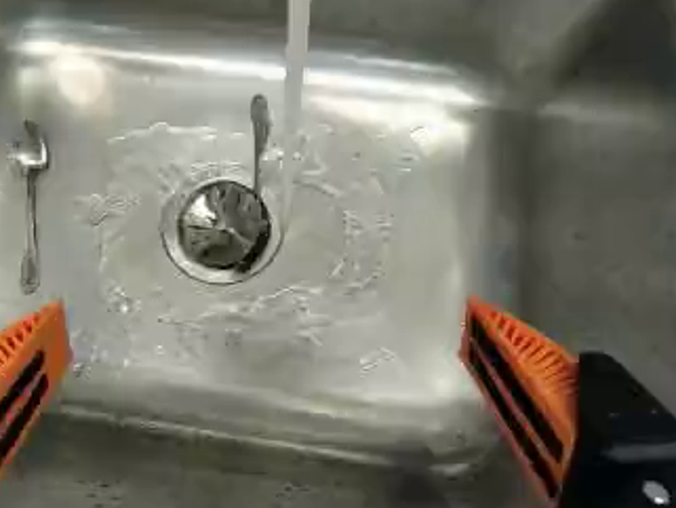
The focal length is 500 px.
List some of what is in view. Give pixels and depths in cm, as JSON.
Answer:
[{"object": "small spoon", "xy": [30, 199], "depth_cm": 42.9}, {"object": "drain", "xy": [222, 228], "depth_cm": 46.1}]

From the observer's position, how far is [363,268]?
1.538 feet

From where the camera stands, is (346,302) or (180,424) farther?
(346,302)

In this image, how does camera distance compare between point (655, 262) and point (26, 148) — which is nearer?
point (655, 262)

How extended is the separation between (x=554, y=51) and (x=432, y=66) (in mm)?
113

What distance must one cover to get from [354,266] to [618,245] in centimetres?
20.4

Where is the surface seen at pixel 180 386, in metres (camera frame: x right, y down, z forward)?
(-0.136, 0.114, 0.428)

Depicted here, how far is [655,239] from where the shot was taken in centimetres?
30.6

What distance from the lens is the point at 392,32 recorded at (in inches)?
17.52

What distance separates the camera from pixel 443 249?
47.5 centimetres

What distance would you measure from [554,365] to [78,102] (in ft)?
1.510

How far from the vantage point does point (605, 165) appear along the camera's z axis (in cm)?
35.9

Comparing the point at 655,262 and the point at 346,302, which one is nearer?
the point at 655,262

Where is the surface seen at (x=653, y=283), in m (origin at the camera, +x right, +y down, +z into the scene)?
(0.169, 0.015, 0.303)

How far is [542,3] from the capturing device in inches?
14.59

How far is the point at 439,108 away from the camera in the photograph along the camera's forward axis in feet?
1.605

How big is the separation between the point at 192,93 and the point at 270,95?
7.7cm

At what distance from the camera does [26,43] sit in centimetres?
42.5
